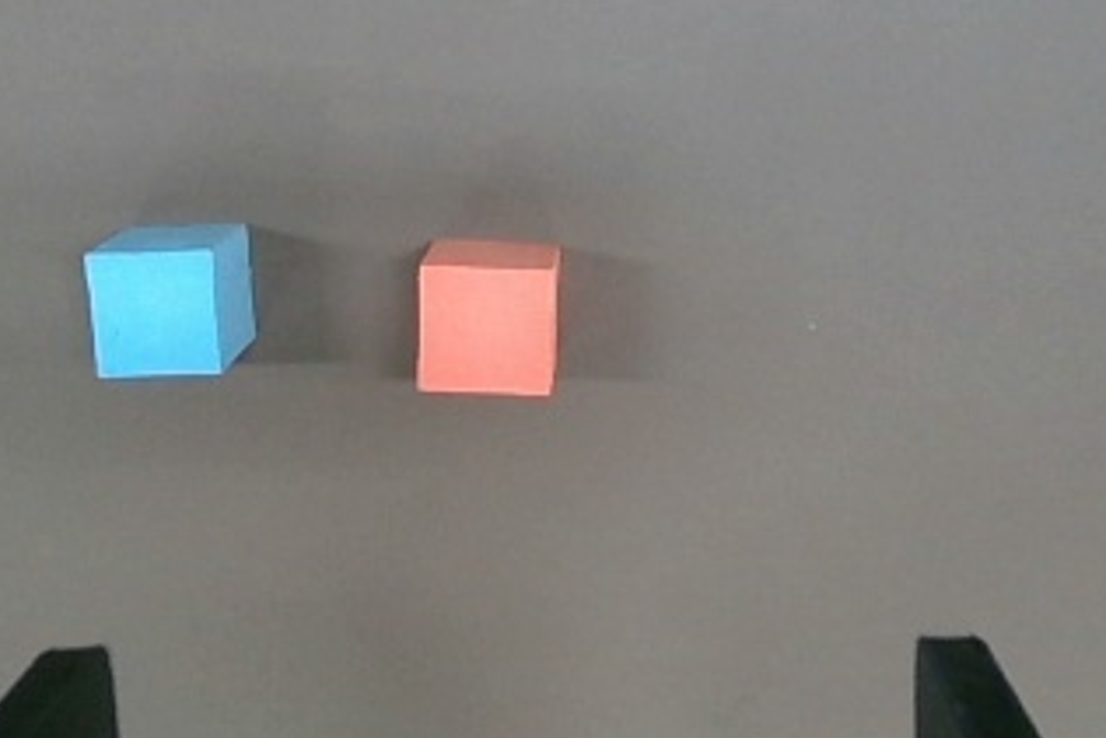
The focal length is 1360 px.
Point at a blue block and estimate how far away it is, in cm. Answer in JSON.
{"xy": [166, 288], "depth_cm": 61.6}
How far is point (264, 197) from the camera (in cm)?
67.2
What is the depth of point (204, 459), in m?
0.694
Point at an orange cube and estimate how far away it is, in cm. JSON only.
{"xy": [484, 292], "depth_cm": 61.8}
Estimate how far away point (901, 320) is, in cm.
67.9
